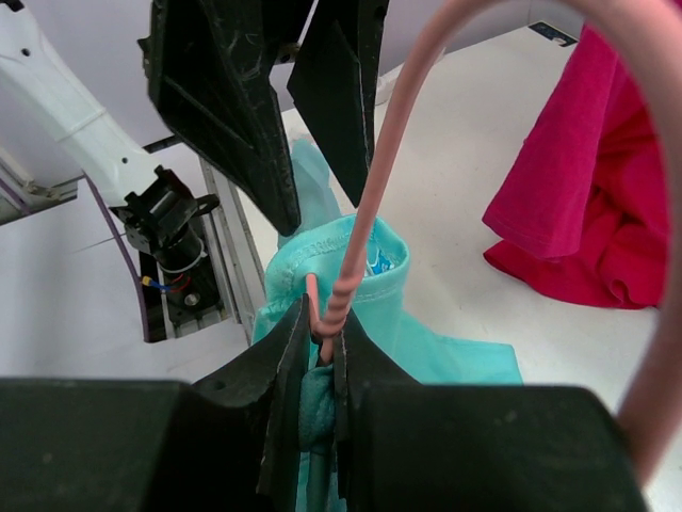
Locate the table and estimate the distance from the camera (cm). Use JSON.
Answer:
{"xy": [469, 288], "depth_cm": 49.5}

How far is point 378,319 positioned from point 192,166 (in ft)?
2.143

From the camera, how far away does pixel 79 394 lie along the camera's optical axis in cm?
3.3

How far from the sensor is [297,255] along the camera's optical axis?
0.167 metres

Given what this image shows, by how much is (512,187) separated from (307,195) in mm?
214

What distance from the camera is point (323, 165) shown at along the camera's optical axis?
0.721 feet

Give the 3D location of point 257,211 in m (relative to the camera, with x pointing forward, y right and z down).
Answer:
(0.633, -0.127, -0.077)

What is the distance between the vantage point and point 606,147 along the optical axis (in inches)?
20.29

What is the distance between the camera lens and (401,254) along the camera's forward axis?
174mm

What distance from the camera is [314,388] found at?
0.351 feet

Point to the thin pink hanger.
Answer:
(369, 203)

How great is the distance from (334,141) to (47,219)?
28.12 inches

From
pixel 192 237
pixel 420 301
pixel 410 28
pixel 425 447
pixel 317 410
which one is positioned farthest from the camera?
pixel 410 28

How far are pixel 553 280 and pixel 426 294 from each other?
0.143m

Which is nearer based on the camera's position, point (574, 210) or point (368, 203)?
point (368, 203)

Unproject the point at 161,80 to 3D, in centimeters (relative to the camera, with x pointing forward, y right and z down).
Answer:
(16.2, -7.1, -7.1)

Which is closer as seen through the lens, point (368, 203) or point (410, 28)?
point (368, 203)

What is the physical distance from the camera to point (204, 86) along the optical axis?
0.548 feet

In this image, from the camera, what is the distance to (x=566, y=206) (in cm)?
33.2
